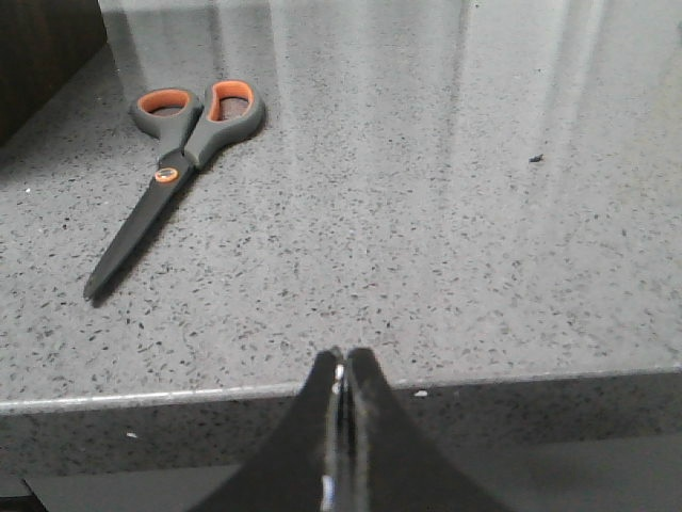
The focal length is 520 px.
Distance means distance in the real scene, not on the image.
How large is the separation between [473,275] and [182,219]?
13.1cm

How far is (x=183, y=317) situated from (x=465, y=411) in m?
0.10

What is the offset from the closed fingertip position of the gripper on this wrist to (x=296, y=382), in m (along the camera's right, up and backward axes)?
(-0.016, -0.011, -0.047)

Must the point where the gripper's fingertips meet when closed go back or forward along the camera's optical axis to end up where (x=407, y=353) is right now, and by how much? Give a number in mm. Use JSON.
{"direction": "forward", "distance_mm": 56}

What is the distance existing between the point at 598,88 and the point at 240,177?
9.78 inches

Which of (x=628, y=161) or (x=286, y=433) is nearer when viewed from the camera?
(x=286, y=433)

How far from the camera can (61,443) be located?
16.7 cm

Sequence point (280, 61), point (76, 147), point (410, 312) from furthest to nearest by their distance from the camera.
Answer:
point (280, 61) > point (76, 147) > point (410, 312)

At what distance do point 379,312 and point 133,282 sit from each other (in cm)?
9.6

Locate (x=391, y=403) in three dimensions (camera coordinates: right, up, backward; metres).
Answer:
(0.008, -0.027, -0.089)

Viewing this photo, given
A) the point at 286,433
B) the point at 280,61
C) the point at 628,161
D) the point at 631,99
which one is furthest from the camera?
the point at 280,61

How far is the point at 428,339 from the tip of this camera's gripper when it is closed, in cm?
6.6

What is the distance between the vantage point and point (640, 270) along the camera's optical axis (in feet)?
0.67

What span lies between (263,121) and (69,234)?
0.14 m

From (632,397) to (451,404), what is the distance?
0.194 feet

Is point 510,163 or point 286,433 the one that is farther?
point 510,163

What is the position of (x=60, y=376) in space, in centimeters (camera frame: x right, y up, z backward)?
(-9.1, -4.2, -16.8)

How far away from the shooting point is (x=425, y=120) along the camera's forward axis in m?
0.32

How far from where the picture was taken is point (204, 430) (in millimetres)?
167

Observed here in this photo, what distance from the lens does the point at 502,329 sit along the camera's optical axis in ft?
0.59

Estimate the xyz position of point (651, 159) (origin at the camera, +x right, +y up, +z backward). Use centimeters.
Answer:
(15.9, 4.4, -27.3)

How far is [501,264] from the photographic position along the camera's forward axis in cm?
20.8

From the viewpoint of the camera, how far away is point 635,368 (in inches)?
6.56

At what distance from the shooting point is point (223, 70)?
0.39 meters

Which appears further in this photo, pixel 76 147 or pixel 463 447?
pixel 76 147

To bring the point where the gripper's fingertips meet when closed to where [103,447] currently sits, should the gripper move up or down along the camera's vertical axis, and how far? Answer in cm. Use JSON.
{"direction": "down", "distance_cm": 3.3}

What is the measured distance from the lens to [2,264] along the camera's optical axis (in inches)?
8.45
